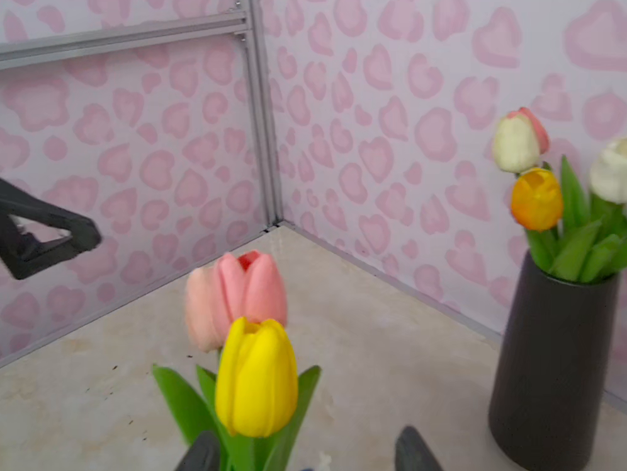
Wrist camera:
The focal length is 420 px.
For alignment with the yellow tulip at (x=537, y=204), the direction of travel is right.
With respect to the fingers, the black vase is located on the right.
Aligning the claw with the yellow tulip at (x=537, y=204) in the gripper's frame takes 16 cm to the right and 4 cm down.
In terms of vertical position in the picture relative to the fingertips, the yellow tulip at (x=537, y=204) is further up.
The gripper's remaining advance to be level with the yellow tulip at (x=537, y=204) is 19 cm.
